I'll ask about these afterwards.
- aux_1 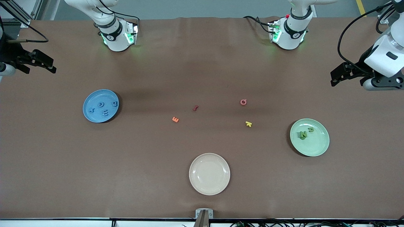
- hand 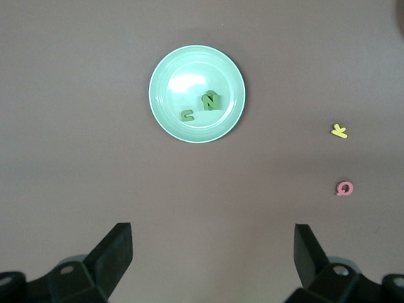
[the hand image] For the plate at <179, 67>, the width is 20 centimetres.
